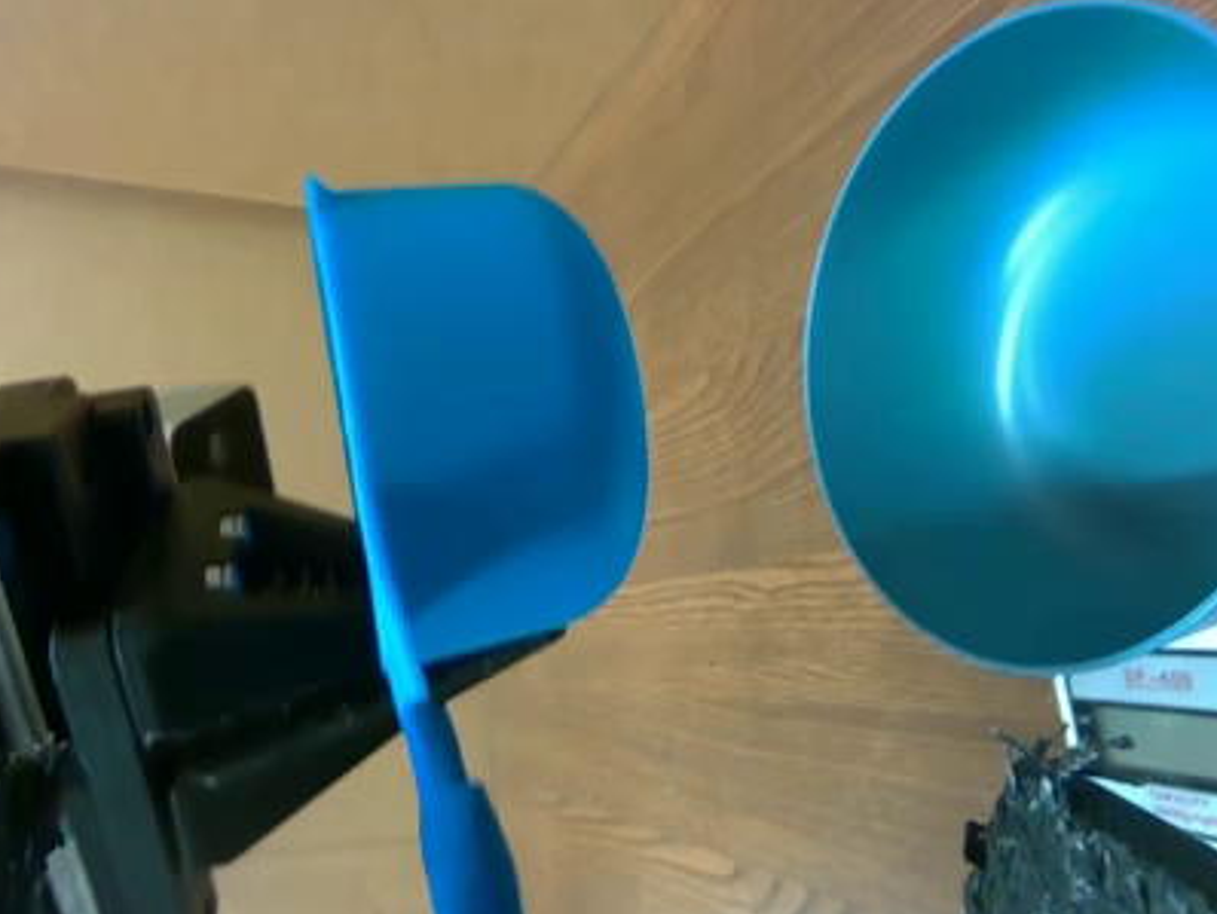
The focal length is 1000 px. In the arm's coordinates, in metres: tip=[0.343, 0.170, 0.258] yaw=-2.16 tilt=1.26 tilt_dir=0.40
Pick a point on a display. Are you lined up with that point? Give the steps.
Display: at (1200, 747)
Where the gripper would land if it went straight down: right of the image
Offset right in the image ≈ -0.114 m
Offset up in the image ≈ -0.029 m
Image right, in the arm's axes = (cos(yaw), sin(yaw)) = (cos(-2.16), sin(-2.16)) = (-0.556, -0.831)
Image up, in the arm's axes = (-sin(yaw), cos(yaw)) = (0.831, -0.556)
Move = offset right · image right + offset up · image up = -0.114 · (-0.556, -0.831) + (-0.029) · (0.831, -0.556) = (0.039, 0.111) m
Goal = tip + move = (0.343, 0.170) + (0.039, 0.111) = (0.382, 0.281) m
Distance to move = √(0.039² + 0.111²) = 0.118 m
Lined up (within 0.02 m)? 0.118 ≥ 0.02, so no
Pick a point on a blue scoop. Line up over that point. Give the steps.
Blue scoop: at (481, 340)
Where the gripper would land if it went straight down: right of the image
Offset right in the image ≈ -0.037 m
Offset up in the image ≈ 0.053 m
Image right, in the arm's axes = (cos(yaw), sin(yaw)) = (cos(-2.16), sin(-2.16)) = (-0.556, -0.831)
Image up, in the arm's axes = (-sin(yaw), cos(yaw)) = (0.831, -0.556)
Move = offset right · image right + offset up · image up = -0.037 · (-0.556, -0.831) + 0.053 · (0.831, -0.556) = (0.065, 0.001) m
Goal = tip + move = (0.343, 0.170) + (0.065, 0.001) = (0.408, 0.171) m
Distance to move = √(0.065² + 0.001²) = 0.065 m
Lined up to begin with (within 0.02 m)? 0.065 ≥ 0.02, so no
